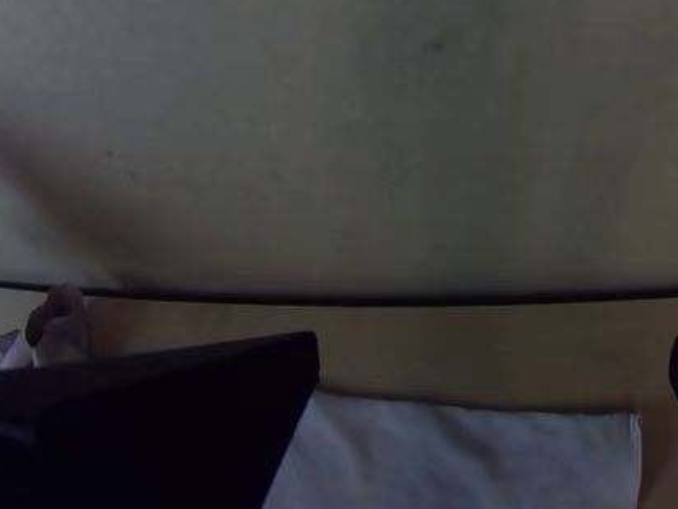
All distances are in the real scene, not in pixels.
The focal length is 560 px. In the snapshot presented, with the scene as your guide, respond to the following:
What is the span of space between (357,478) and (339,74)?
0.23 m

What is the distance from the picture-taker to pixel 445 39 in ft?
0.76

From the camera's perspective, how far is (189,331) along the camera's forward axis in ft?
1.46

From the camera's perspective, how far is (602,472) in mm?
265

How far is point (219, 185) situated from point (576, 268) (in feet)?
0.78

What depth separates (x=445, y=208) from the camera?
32.2 cm

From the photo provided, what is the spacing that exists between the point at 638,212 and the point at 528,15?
13.9 cm

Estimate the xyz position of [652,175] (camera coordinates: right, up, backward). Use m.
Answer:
(0.161, 0.040, -0.256)

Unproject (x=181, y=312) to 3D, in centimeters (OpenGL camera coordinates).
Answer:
(-13.5, -4.9, -46.3)

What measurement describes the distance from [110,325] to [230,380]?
45.5 cm

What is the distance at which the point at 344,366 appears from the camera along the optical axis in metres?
0.37

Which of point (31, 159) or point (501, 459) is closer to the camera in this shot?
point (501, 459)

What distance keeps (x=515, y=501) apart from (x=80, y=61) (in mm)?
358

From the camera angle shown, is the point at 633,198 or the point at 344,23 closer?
the point at 344,23

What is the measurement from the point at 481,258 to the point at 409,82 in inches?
5.47

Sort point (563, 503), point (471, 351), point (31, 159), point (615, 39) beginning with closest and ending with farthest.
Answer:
1. point (615, 39)
2. point (563, 503)
3. point (471, 351)
4. point (31, 159)

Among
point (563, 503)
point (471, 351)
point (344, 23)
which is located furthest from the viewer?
point (471, 351)

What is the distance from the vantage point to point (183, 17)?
10.29 inches

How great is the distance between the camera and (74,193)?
0.43 metres

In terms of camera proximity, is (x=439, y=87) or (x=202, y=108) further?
(x=202, y=108)

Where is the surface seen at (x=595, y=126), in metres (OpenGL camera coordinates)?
(0.122, 0.062, -0.244)

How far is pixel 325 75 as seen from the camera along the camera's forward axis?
268mm

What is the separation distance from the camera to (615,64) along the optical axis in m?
0.21
